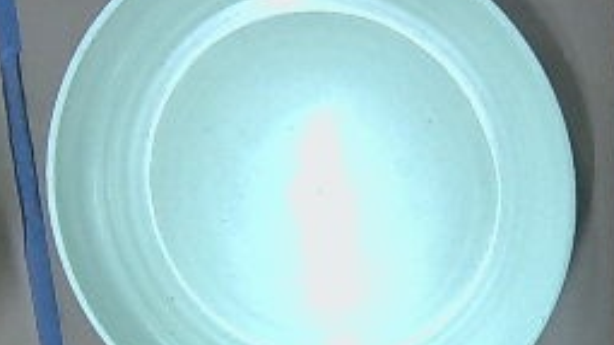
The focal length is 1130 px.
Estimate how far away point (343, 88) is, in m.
0.420
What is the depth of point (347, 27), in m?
0.413
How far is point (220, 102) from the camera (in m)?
0.425
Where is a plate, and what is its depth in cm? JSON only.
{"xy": [311, 184], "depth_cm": 43.2}
